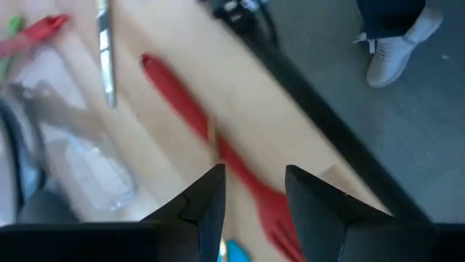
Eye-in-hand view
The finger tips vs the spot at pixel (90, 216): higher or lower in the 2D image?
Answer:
In the 2D image, the finger tips appear higher than the spot at pixel (90, 216).
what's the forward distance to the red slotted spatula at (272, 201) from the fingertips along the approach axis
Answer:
The red slotted spatula at (272, 201): 8.3 cm.
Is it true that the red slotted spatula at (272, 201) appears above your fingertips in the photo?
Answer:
No.
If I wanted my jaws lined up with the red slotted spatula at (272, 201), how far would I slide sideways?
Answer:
My estimate is 2.3 cm to the right.
